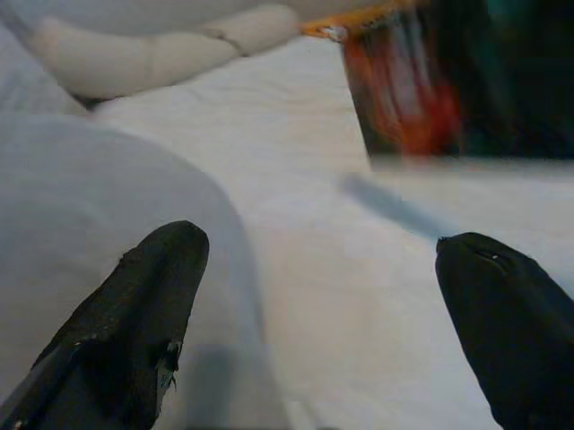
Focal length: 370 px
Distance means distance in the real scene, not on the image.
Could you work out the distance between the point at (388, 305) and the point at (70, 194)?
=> ~26.8 centimetres
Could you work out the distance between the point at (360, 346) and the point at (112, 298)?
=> ~27.6 centimetres
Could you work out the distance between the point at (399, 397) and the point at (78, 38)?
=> ~103.7 centimetres
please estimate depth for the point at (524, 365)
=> The depth is 6.8 centimetres.
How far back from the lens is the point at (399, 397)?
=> Somewhere near 27.2 centimetres.
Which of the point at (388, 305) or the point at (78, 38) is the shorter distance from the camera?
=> It's the point at (388, 305).
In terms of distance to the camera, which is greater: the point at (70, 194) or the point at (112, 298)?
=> I think the point at (70, 194).
